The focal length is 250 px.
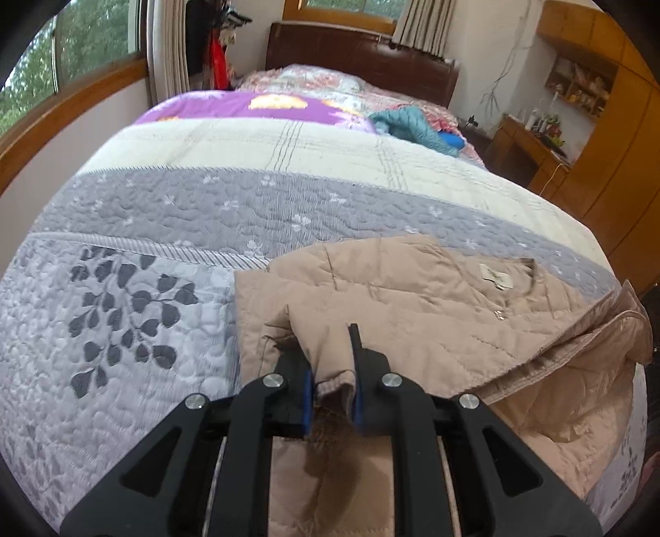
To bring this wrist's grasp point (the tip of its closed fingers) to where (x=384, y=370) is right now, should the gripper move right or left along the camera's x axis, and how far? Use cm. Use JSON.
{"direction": "right", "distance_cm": 1.9}

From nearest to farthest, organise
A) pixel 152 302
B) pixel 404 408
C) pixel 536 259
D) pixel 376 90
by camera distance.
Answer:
pixel 404 408, pixel 152 302, pixel 536 259, pixel 376 90

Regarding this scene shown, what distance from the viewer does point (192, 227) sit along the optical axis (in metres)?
0.245

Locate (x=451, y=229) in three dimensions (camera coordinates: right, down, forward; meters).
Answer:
(0.159, -0.058, 0.308)

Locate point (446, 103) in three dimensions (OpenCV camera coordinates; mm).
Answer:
(1119, -1664, 1907)

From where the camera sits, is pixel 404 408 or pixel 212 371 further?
pixel 212 371

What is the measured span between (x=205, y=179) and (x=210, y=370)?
0.249m

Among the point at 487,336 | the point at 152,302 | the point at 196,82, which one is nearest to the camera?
the point at 487,336

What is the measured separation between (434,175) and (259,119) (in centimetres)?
37.0

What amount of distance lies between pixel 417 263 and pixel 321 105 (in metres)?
0.752

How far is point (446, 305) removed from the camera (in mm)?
214

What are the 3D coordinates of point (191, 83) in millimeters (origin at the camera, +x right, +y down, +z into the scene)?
(-1037, -1384, 1245)

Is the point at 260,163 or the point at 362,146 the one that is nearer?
the point at 260,163

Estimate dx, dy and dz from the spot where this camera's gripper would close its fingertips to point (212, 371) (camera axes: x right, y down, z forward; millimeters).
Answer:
(-93, 42, 39)

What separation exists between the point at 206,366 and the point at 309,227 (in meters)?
0.172

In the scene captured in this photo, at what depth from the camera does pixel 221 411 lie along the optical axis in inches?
2.65

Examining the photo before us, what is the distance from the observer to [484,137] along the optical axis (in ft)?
6.322

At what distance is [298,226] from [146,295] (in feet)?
0.568

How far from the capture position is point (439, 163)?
0.439 metres

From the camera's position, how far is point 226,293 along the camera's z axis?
0.686 ft

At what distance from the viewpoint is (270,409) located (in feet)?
0.226

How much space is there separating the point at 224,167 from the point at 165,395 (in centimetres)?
29.9

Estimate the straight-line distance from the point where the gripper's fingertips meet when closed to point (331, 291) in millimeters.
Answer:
64

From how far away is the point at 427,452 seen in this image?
4.8 cm

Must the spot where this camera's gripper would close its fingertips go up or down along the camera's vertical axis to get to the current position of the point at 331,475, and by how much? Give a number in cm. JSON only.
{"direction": "down", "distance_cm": 8.7}

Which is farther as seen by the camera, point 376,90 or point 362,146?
point 376,90

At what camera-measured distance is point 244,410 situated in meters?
0.063
